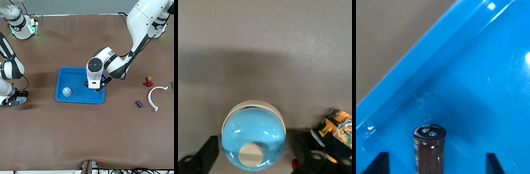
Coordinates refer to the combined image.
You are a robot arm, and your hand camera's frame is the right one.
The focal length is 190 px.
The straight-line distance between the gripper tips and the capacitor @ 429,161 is 0.8 centimeters.
